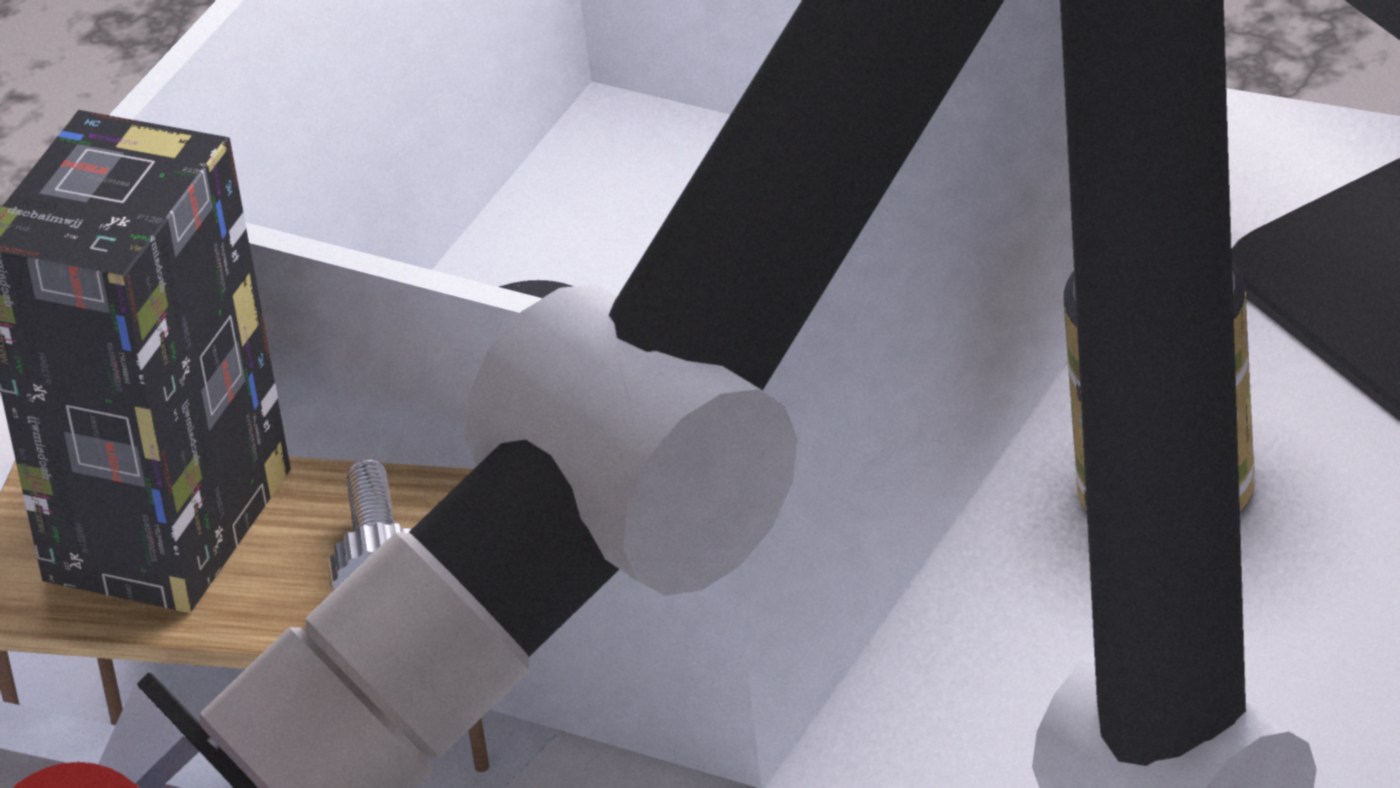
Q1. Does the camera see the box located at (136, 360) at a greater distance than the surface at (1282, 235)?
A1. No

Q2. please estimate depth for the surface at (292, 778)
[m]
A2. 1.8 m

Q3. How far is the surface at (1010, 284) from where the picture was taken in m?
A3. 2.5 m

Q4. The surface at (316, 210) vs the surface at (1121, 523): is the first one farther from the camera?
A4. Yes

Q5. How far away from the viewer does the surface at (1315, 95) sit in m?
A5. 3.8 m

